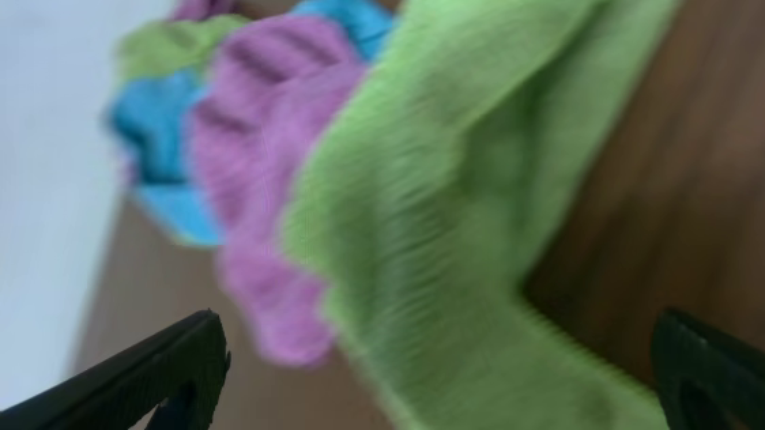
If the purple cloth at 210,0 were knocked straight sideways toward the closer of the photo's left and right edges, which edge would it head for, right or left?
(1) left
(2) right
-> 1
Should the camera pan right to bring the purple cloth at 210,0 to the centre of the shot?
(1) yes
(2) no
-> 2
